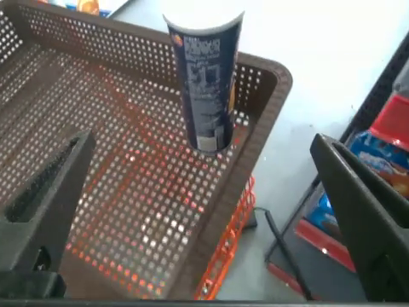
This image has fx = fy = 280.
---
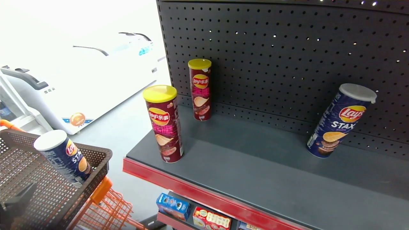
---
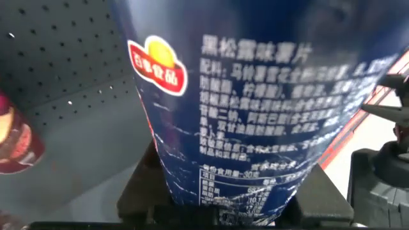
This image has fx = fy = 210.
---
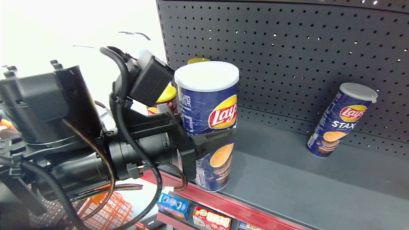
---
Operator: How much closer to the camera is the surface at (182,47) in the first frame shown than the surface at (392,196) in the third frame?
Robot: 17 cm
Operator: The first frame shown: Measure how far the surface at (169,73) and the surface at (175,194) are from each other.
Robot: 19 cm
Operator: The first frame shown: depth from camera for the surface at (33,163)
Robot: 41 cm
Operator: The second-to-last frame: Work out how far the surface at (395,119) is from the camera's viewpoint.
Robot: 34 cm
